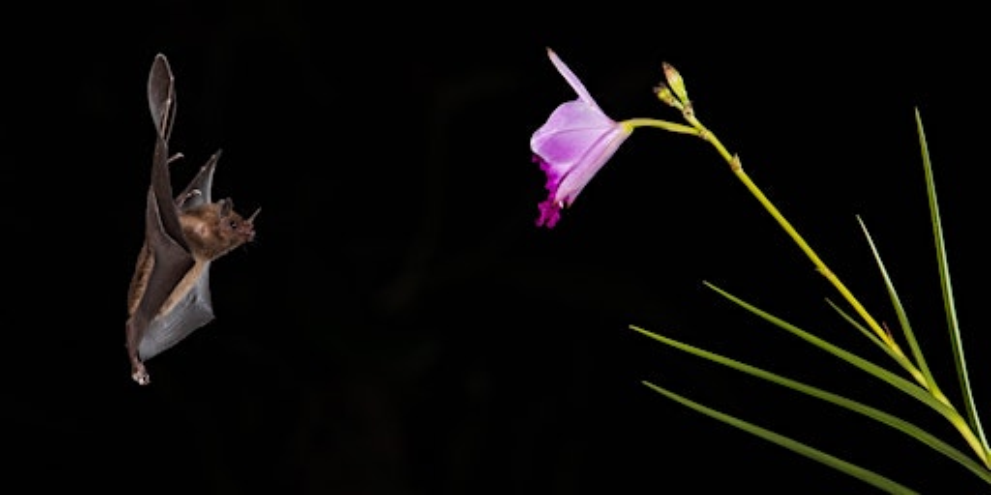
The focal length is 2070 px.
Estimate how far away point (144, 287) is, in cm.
74.3
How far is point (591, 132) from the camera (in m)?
0.73
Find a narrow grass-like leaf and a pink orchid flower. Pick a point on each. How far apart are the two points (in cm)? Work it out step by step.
Narrow grass-like leaf: at (860, 366), depth ≈ 70.6 cm
Pink orchid flower: at (573, 145), depth ≈ 73.1 cm
Difference in the image plane ≈ 12.3 cm
Depth difference = 73.1 − 70.6 = 2.5 cm
Distance = √(difference in the image plane² + depth difference²) = √(12.3² + 2.5²) = 12.6 cm
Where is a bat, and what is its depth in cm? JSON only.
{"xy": [177, 244], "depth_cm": 72.4}
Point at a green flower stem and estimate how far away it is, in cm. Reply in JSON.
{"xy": [659, 124], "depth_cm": 69.0}
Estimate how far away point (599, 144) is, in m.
0.73
